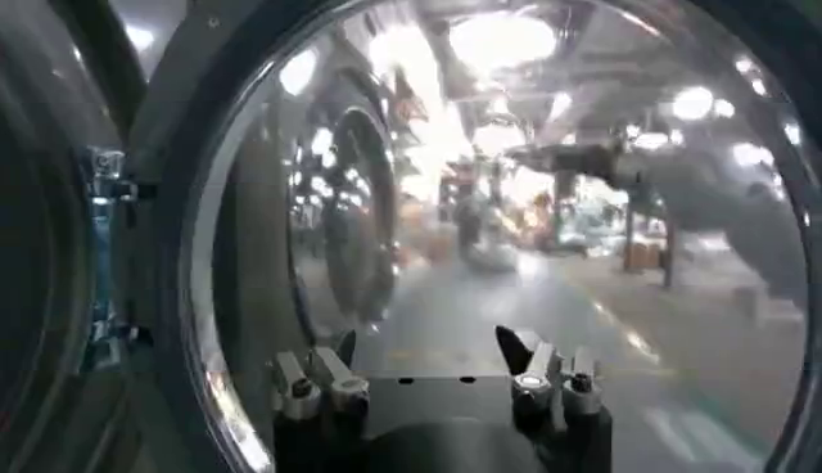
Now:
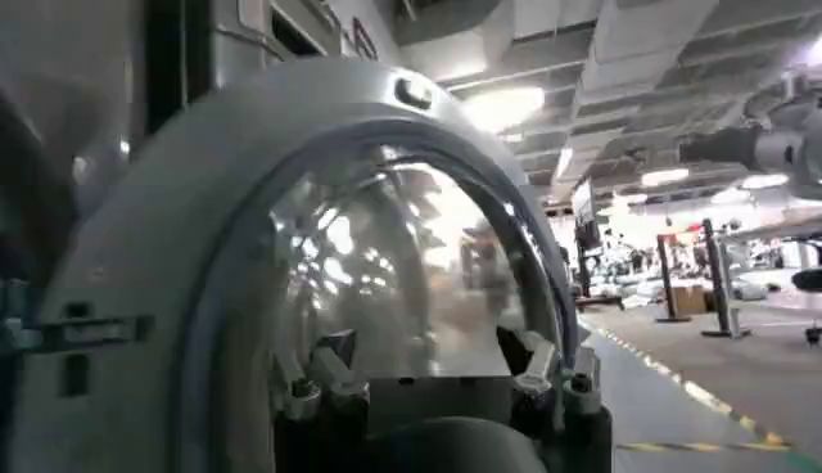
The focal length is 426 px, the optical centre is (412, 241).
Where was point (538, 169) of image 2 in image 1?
[531, 111]
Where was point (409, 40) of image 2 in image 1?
out of view
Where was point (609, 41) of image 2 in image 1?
out of view
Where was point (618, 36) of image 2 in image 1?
out of view
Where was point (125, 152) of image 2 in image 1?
hidden
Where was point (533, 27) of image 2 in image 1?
out of view
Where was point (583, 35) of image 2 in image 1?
out of view
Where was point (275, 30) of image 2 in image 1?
out of view
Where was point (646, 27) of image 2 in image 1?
out of view
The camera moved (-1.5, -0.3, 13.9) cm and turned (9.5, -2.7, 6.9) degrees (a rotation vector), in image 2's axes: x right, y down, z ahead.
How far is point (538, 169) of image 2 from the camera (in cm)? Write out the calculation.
Match in image 1: (531, 111)
Lens distortion: small
Corrected for the turn = (531, 111) rotated by (-9.5, 2.7, -6.9) degrees = (536, 170)
Parallax in x = 536 − 538 = -2 px, too small to triangulate
Depth by eye ≈ 820.4 cm
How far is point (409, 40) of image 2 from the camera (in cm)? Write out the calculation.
Match in image 1: out of view, so can't triangulate
Depth by eye ≈ 501.6 cm
